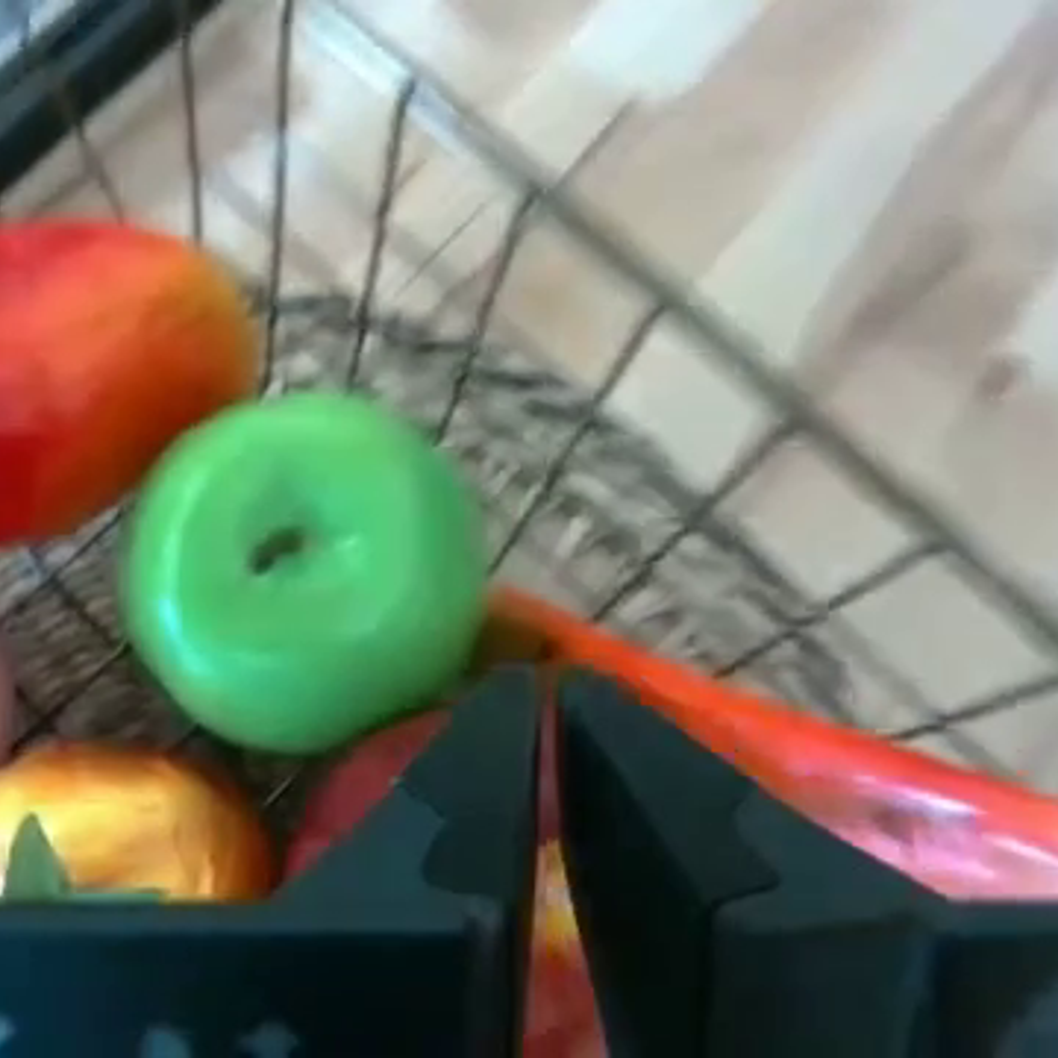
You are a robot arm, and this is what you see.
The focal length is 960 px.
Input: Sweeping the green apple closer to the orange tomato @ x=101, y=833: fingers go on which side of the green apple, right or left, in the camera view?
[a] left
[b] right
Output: b
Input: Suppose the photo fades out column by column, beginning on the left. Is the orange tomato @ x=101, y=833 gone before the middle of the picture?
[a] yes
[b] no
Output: a
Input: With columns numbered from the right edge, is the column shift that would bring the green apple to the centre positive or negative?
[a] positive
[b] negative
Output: b
